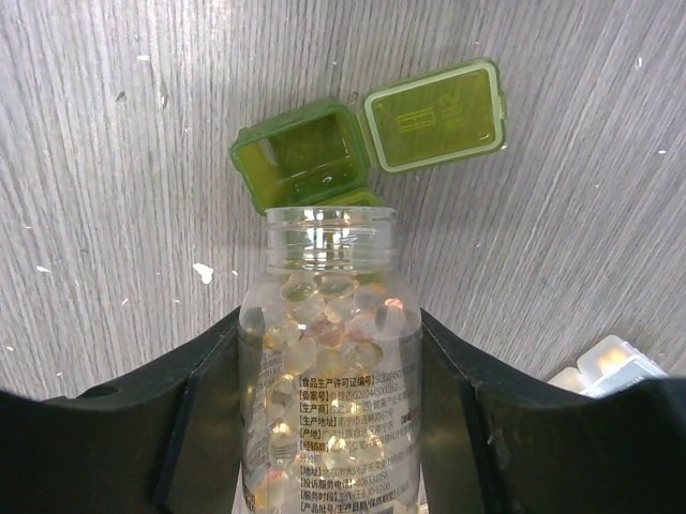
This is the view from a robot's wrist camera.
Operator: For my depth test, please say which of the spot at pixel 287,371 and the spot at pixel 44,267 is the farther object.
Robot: The farther one is the spot at pixel 44,267.
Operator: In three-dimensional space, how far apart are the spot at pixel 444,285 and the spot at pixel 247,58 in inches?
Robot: They're about 5.0 inches apart.
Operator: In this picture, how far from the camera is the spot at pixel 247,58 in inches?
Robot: That's 5.3 inches.
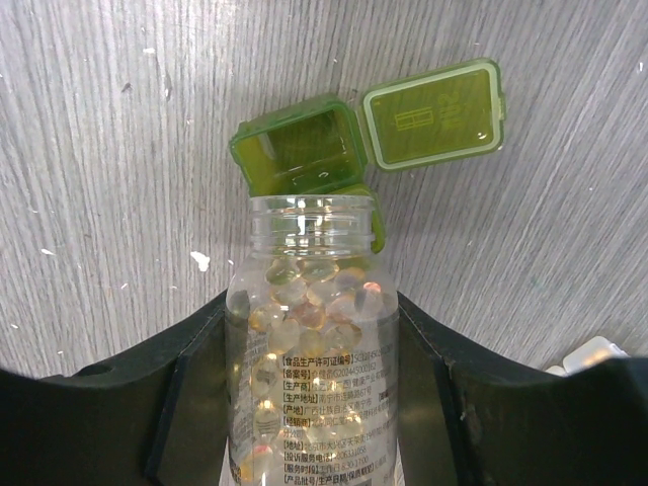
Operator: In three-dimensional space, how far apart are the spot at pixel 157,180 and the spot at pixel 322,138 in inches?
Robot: They're about 2.5 inches apart.
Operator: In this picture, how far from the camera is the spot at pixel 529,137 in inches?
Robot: That's 6.1 inches.
